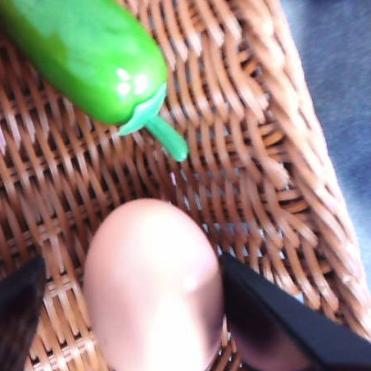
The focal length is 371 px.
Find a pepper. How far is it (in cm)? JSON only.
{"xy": [82, 46], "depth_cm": 10.3}
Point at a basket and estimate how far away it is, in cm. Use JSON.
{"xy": [275, 166], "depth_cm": 11.2}
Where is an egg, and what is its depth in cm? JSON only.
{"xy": [153, 285], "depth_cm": 9.8}
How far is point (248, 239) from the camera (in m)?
0.126
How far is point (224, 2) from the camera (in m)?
0.105
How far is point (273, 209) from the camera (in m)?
0.115
